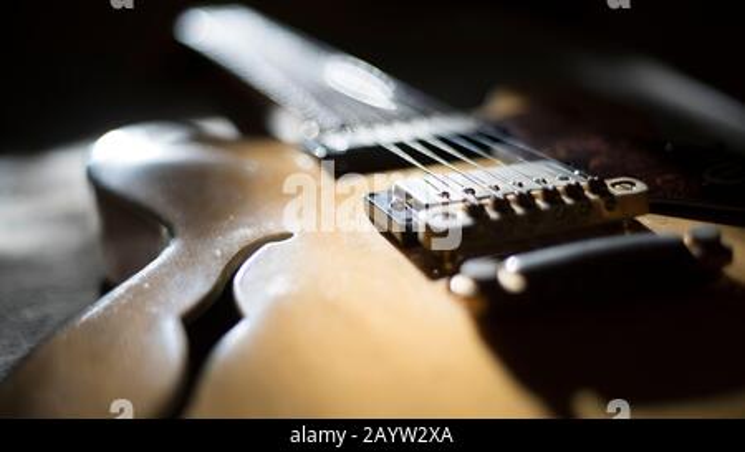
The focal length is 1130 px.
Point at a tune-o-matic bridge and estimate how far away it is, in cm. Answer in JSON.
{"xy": [500, 206], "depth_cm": 37.7}
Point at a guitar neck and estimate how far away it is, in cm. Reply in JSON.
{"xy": [302, 70], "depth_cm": 55.2}
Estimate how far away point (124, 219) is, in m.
0.43
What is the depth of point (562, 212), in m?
0.38
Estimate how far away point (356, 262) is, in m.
0.37
